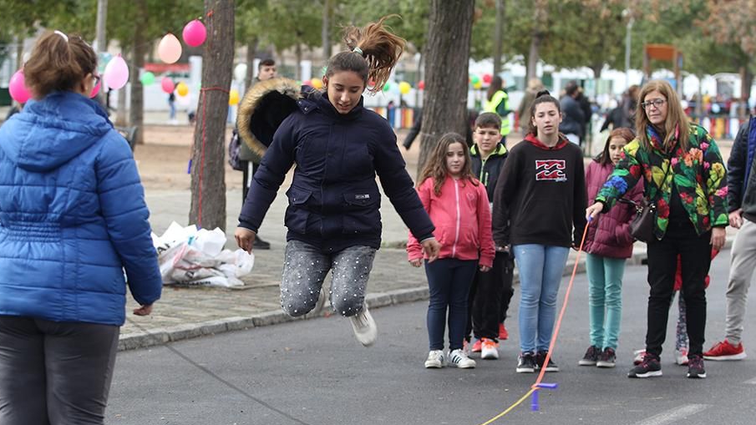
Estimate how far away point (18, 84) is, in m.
14.789
